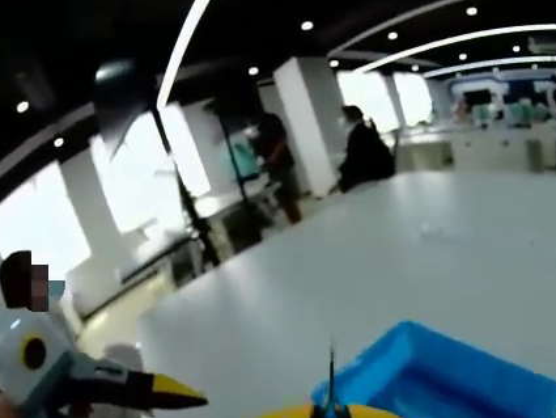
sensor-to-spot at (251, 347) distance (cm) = 35.6
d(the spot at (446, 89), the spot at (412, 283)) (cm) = 624.7
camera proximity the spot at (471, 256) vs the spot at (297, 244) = spot at (471, 256)
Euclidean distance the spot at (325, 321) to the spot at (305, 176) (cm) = 423.9
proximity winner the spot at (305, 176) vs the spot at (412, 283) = spot at (412, 283)
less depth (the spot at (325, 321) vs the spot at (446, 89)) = spot at (325, 321)
